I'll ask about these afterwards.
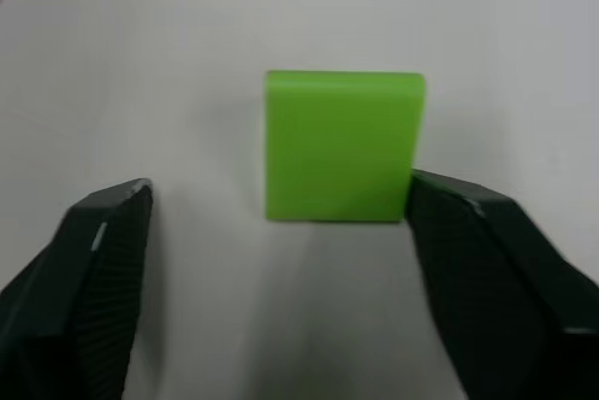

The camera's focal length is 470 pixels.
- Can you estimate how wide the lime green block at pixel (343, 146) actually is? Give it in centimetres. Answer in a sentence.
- I'd put it at 3.0 cm.
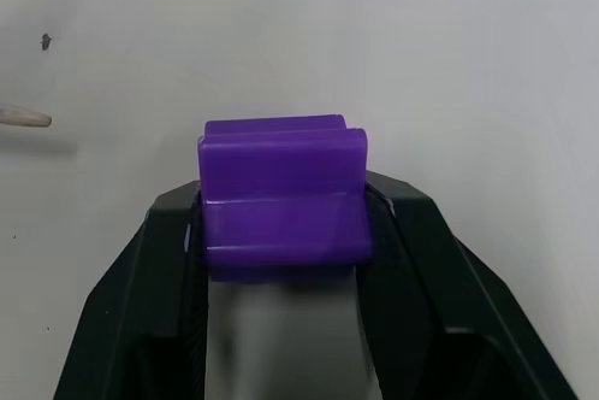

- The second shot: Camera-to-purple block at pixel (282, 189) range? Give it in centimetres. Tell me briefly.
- Depth: 8.4 cm.
